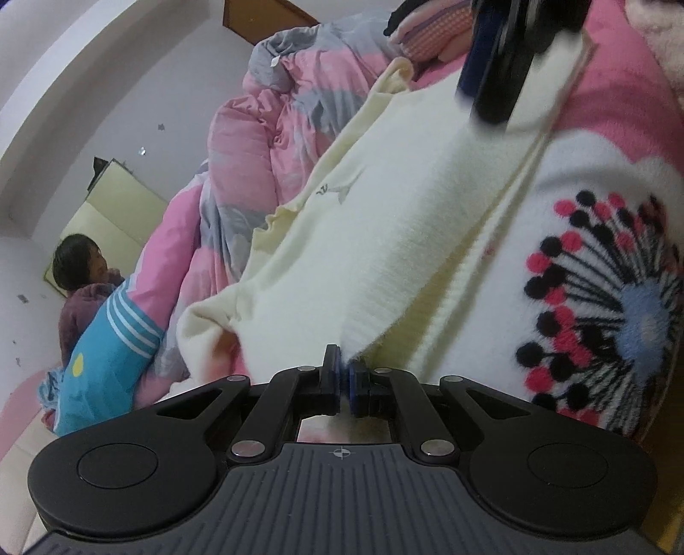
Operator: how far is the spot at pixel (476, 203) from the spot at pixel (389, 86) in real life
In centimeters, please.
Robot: 46.2 cm
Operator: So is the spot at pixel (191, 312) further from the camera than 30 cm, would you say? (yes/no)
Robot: yes
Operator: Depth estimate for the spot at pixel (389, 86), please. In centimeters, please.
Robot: 49.2 cm
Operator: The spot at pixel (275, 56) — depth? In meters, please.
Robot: 0.676 m
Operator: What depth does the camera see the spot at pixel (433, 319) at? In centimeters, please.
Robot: 13.9 cm
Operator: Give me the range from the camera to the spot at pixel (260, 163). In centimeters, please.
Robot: 64.9 cm
